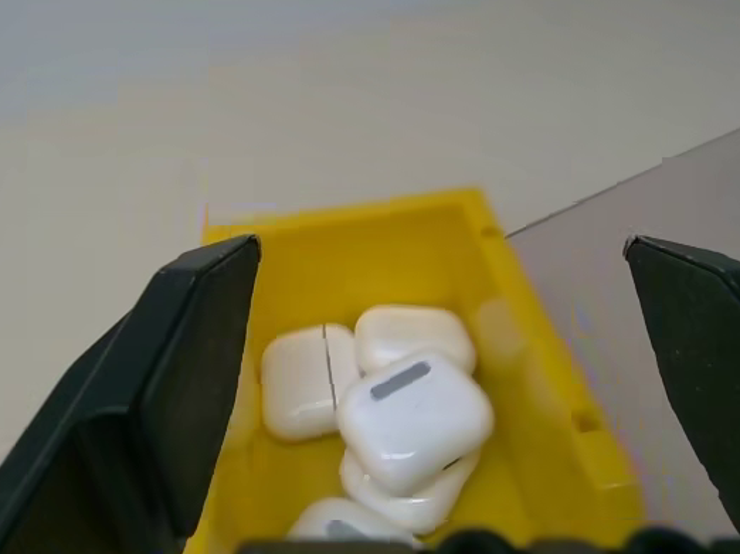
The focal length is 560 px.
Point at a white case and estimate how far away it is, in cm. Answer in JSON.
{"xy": [416, 415], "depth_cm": 20.0}
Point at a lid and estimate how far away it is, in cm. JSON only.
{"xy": [104, 481], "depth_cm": 6.0}
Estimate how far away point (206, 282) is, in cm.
7.5
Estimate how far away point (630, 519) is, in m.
0.148
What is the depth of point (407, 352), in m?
0.226
